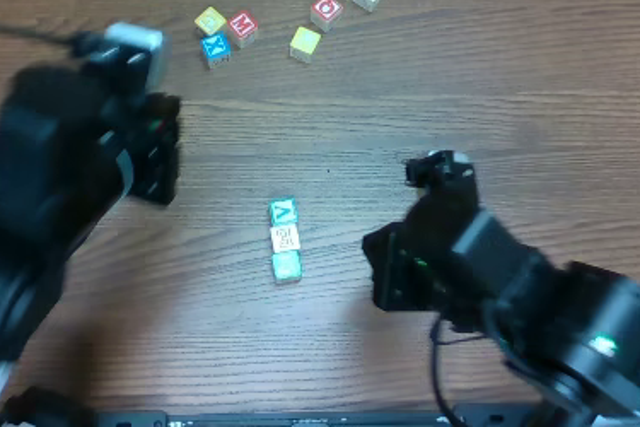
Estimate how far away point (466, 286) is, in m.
0.518
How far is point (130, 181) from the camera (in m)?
0.566
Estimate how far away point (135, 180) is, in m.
0.575
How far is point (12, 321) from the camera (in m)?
0.437
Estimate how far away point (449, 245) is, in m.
0.492
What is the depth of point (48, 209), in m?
0.460
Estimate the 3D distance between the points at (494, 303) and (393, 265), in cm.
12.3
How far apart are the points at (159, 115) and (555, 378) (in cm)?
31.7
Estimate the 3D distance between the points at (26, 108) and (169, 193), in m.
0.167
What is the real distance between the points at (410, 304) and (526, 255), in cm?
14.2
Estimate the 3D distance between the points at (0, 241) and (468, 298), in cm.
30.4
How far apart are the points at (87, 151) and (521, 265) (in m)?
0.287
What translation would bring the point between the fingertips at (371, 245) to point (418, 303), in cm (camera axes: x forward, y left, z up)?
-9.6, -2.4, -3.1
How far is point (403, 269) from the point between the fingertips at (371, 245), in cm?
10.4
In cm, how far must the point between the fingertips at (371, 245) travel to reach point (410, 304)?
10.4
